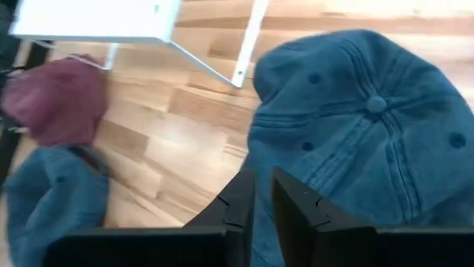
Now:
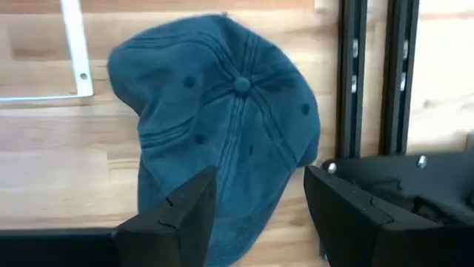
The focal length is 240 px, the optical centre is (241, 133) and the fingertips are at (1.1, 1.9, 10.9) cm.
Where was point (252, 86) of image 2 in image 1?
[387, 109]
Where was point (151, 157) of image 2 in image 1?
[254, 136]
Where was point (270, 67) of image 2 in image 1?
[419, 88]
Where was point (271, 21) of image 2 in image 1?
[440, 47]
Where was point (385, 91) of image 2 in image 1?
out of view
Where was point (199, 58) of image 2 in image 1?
[334, 60]
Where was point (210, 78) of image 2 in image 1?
[341, 92]
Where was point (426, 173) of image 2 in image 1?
out of view
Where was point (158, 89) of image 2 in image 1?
[285, 80]
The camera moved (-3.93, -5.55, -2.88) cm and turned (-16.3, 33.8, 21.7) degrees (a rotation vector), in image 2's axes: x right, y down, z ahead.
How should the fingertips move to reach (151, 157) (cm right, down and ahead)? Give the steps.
Match in image 1: (254, 136)
Lens distortion: small
Corrected for the turn = (254, 136) rotated by (16.3, -33.8, -21.7) degrees = (84, 86)
Disparity in y = 86 - 157 = -71 px
Pixels from centre = 86 - 133 = -47 px
Depth = (focal length * move down - pixels from centre * move ahead) / disparity = (240 * (-5.55) - (-47) * (-2.88)) / (-71) = (-1332 - 135.36) / (-71) = -1467.36 / (-71) = 20.7 cm
Right of the camera = (x - centre x) * depth / focal length = (151 - 241) * 20.7 / 240 = -7.8 cm
Down from the camera = (y - centre y) * depth / focal length = (157 - 133) * 20.7 / 240 = 2.1 cm
From the fingertips = (right, down, depth) - fingertips = (-7.8, 2.1, 20.7) - (1.1, 1.9, 10.9) = (-8.9, 0.2, 9.8) cm
Would the fingertips close on that exact spot? no
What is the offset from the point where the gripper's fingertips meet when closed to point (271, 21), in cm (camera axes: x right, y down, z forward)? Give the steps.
Match in image 1: (440, 47)
Lens distortion: small
Corrected for the turn = (440, 47) rotated by (16.3, -33.8, -21.7) degrees = (231, -52)
Disparity in y = -52 - 21 = -73 px
Pixels from centre = -52 - 133 = -185 px
Depth = (focal length * move down - pixels from centre * move ahead) / disparity = (240 * (-5.55) - (-185) * (-2.88)) / (-73) = (-1332 - 532.8) / (-73) = -1864.8 / (-73) = 25.5 cm
Right of the camera = (x - centre x) * depth / focal length = (271 - 241) * 25.5 / 240 = 3.2 cm
Down from the camera = (y - centre y) * depth / focal length = (21 - 133) * 25.5 / 240 = -11.9 cm
From the fingertips = (right, down, depth) - fingertips = (3.2, -11.9, 25.5) - (1.1, 1.9, 10.9) = (2.1, -13.8, 14.6) cm
Would the fingertips close on that exact spot? no
